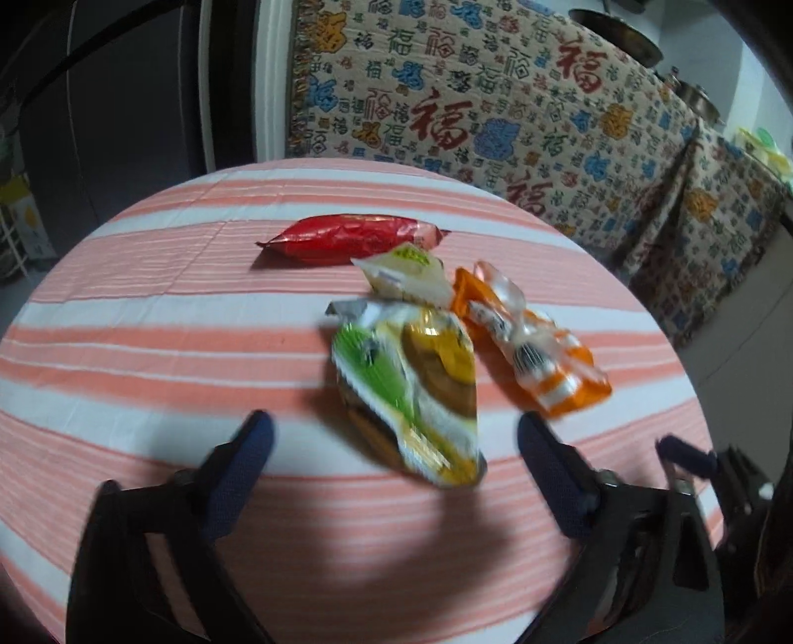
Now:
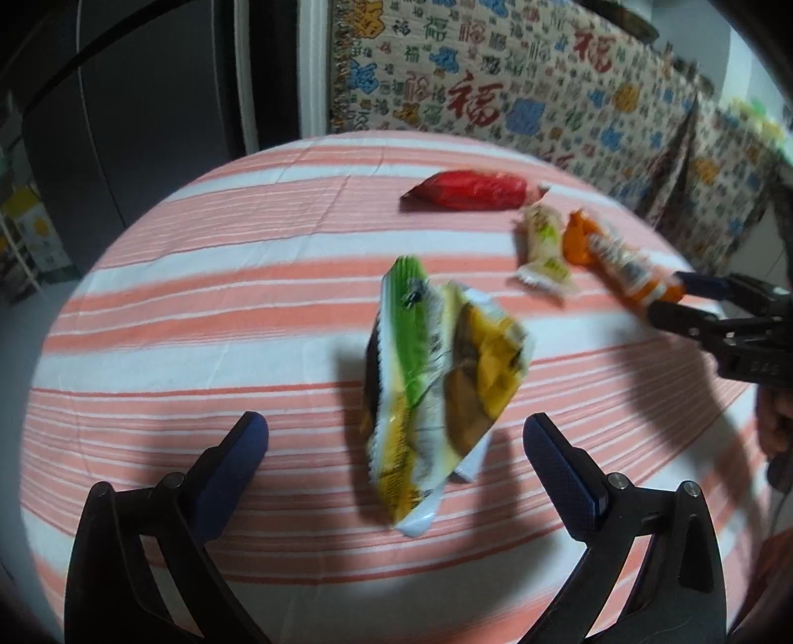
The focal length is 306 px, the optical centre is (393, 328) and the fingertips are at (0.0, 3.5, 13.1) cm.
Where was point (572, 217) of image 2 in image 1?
[457, 274]
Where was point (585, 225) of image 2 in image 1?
[468, 287]
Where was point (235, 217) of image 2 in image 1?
[121, 267]
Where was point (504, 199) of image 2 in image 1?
[380, 249]
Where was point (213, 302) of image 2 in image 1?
[78, 358]
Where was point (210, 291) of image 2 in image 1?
[78, 347]
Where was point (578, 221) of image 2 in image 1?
[462, 281]
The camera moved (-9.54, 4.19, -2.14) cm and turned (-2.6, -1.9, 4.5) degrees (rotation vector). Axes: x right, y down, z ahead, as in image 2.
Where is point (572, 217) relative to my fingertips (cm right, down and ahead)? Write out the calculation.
Match in image 1: (457, 274)
Lens distortion: too large to triangulate
Depth by eye ≈ 18.8 cm
Right of the camera ≈ 13.2 cm
Down from the camera ≈ -8.3 cm
From the fingertips = (right, down, depth) - fingertips = (13.2, -8.3, 18.8) - (0.0, 3.5, 13.1) = (13.2, -11.8, 5.7) cm
Would closing now pinch that exact spot? no
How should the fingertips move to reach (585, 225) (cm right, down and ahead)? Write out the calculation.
Match in image 1: (468, 287)
Lens distortion: too large to triangulate
Depth by eye ≈ 18.4 cm
Right of the camera ≈ 14.1 cm
Down from the camera ≈ -7.6 cm
From the fingertips = (right, down, depth) - fingertips = (14.1, -7.6, 18.4) - (0.0, 3.5, 13.1) = (14.1, -11.1, 5.3) cm
Would closing now pinch that exact spot? no
